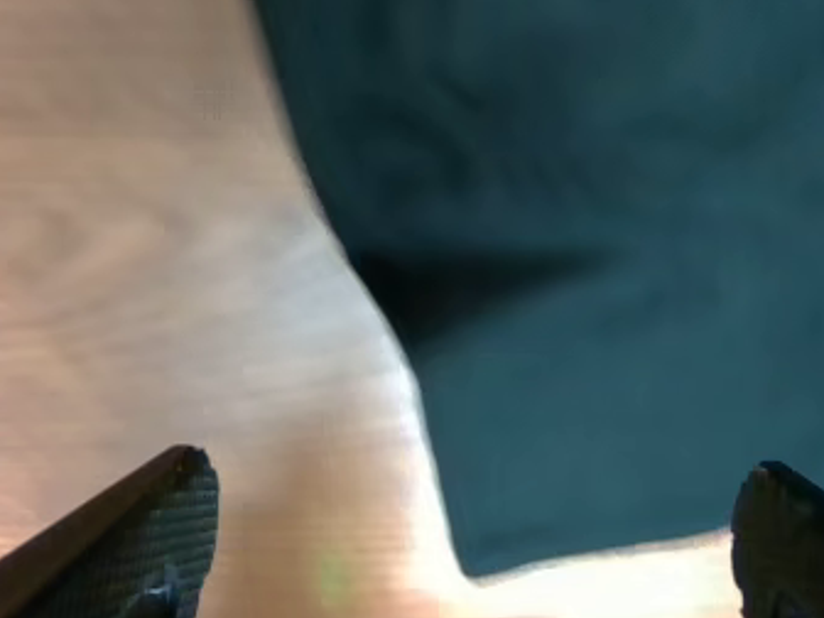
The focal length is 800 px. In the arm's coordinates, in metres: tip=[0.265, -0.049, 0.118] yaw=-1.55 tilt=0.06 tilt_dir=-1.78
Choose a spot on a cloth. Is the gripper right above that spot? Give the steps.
Cloth: at (763, 45)
Spot straight below the gripper: (451, 114)
Gap right in the picture ≈ 0.081 m
Gap up in the picture ≈ 0.019 m
Picture right, in the arm's axes = (cos(yaw), sin(yaw)) = (cos(-1.55), sin(-1.55)) = (0.021, -1.000)
Picture up, in the arm's axes = (-sin(yaw), cos(yaw)) = (1.000, 0.021)
Move = gap right × picture right + gap up × picture up = 0.081 × (0.021, -1.000) + 0.019 × (1.000, 0.021) = (0.021, -0.081) m
Goal = tip + move = (0.265, -0.049) + (0.021, -0.081) = (0.286, -0.130) m
Distance to move = √(0.021² + (-0.081)²) = 0.084 m
Lined up (within 0.02 m)? 0.084 ≥ 0.02, so no
